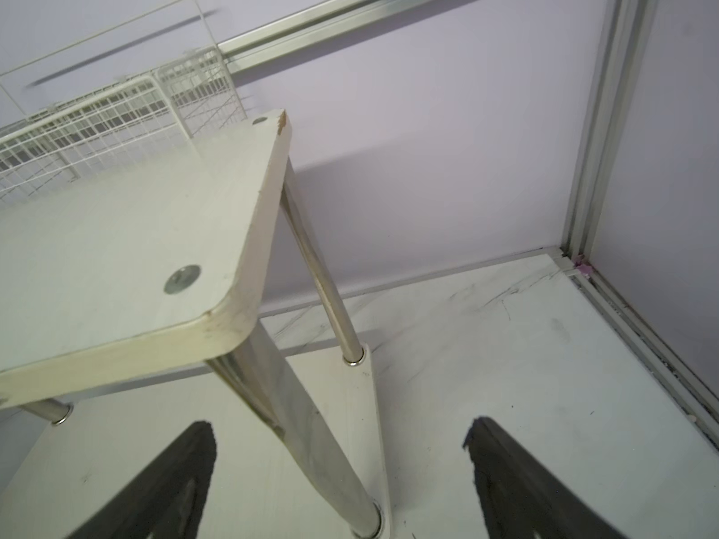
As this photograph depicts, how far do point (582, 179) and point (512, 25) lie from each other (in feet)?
0.779

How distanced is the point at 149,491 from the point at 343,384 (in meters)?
0.320

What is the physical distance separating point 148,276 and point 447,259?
51.9cm

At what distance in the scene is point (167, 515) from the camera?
72 mm

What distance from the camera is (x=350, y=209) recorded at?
48.6 centimetres

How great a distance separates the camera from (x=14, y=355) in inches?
3.38

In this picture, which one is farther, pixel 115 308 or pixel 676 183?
pixel 676 183

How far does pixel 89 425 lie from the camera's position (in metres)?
0.416

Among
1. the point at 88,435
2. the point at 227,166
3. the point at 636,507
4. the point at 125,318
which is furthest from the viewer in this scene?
the point at 88,435

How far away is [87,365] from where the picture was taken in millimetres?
84

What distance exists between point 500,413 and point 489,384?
35 mm

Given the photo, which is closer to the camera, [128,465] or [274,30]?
[274,30]

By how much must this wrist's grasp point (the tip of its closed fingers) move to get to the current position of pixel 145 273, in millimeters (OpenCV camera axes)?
(-69, -48, 6)

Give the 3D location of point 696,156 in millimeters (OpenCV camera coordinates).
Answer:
(340, -107, 331)

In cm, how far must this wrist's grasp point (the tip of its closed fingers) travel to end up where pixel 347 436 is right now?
26.2

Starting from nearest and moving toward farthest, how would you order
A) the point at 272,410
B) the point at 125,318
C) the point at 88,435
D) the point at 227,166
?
the point at 125,318, the point at 272,410, the point at 227,166, the point at 88,435

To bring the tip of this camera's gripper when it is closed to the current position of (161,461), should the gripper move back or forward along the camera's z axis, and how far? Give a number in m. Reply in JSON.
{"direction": "back", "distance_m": 0.023}

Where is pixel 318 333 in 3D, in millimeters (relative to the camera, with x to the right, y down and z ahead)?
(-74, 104, 528)

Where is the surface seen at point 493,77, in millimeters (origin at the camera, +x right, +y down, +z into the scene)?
(166, -225, 389)

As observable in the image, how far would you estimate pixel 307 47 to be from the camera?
34.6 cm

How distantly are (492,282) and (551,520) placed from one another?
1.603 ft

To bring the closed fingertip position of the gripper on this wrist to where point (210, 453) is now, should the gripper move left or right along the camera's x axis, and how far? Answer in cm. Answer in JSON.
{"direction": "left", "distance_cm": 4.1}

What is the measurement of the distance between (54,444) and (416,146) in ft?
2.152

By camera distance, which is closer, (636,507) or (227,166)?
(227,166)

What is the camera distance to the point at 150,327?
3.16 inches

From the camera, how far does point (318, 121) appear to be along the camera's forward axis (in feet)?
1.311

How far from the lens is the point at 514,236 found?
544 mm
